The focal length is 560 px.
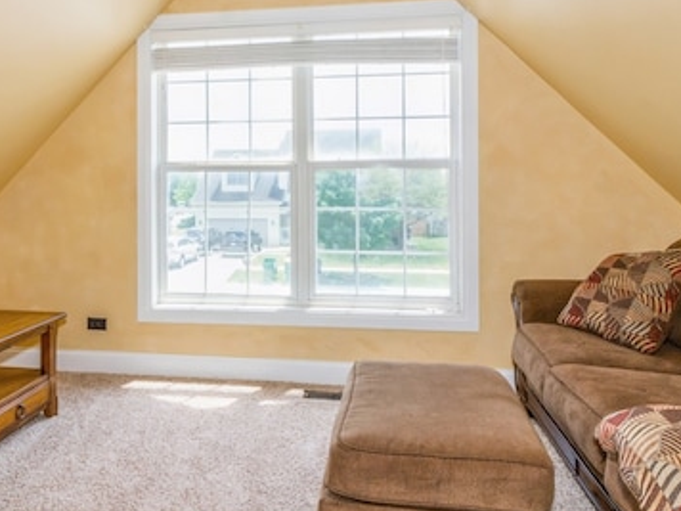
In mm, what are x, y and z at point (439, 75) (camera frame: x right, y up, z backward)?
(578, 1083, -3331)

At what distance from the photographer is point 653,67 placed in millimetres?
2223

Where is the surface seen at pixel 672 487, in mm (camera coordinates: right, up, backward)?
(691, -480, -1293)

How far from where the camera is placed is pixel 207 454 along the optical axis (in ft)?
8.26

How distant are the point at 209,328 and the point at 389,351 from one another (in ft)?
3.65

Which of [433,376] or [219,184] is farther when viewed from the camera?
[219,184]

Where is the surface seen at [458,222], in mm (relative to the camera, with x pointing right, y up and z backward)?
(682, 204, -3388)

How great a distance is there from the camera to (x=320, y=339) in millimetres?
3446

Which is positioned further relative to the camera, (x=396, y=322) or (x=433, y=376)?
(x=396, y=322)

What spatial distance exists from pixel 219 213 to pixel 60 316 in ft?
3.78

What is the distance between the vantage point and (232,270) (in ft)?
11.7

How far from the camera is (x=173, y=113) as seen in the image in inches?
137

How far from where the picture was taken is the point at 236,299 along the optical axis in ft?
11.7

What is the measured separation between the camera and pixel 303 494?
7.28 feet

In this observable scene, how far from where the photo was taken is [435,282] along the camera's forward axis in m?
3.47

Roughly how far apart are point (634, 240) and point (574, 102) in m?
0.84

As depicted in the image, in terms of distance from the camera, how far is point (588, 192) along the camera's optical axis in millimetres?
3266

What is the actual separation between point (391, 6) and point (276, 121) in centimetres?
96

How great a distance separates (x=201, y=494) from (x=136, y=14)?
256 centimetres

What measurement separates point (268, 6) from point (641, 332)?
2.59m
